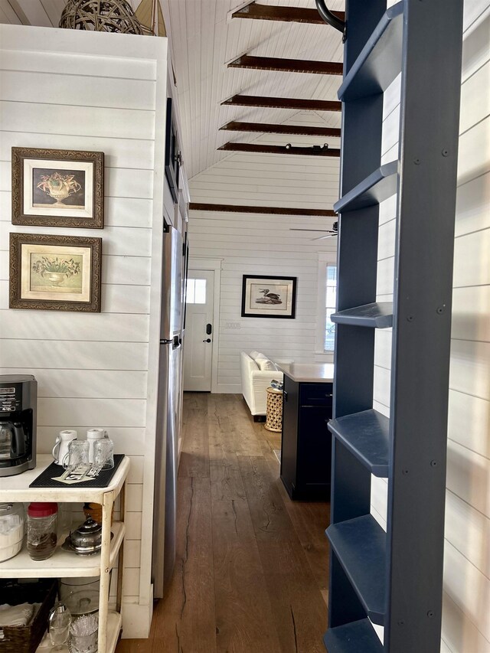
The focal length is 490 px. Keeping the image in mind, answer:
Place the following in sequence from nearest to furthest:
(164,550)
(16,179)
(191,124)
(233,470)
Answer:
1. (16,179)
2. (164,550)
3. (233,470)
4. (191,124)

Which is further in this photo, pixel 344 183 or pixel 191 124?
pixel 191 124

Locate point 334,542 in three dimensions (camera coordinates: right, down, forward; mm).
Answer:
(242, 587, 1320)

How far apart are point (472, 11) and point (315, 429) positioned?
291cm

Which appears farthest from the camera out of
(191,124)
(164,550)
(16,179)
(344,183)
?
(191,124)

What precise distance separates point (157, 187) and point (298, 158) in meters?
6.33

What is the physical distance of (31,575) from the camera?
5.57 ft

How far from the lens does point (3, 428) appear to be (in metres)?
1.80

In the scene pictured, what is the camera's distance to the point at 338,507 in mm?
1471

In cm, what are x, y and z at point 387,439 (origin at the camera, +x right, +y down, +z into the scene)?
(35, 28, 120)

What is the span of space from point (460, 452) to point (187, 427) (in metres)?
4.76

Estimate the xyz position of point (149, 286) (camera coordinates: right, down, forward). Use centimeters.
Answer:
(-41, -17, 210)

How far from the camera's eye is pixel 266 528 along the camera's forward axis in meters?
3.16

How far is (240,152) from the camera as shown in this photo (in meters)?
7.80

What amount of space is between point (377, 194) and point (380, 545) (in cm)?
93

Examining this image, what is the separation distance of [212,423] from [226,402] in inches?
54.2

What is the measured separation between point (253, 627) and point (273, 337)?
5.90 m

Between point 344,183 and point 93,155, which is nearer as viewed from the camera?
point 344,183

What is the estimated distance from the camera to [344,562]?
122 cm

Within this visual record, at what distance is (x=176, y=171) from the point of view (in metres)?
3.07

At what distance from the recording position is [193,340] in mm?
7875

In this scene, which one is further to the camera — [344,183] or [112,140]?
[112,140]

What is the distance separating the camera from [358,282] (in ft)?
4.77
